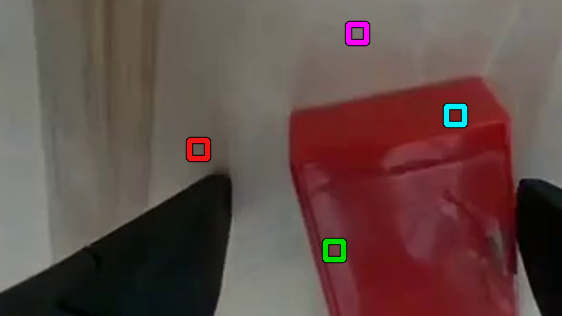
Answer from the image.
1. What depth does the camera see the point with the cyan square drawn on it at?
3.8 inches
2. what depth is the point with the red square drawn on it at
4.4 inches
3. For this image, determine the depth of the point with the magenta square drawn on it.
3.9 inches
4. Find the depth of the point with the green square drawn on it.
4.1 inches
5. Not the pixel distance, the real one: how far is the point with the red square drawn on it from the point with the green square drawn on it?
1.3 inches
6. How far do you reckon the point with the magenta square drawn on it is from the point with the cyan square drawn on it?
0.9 inches
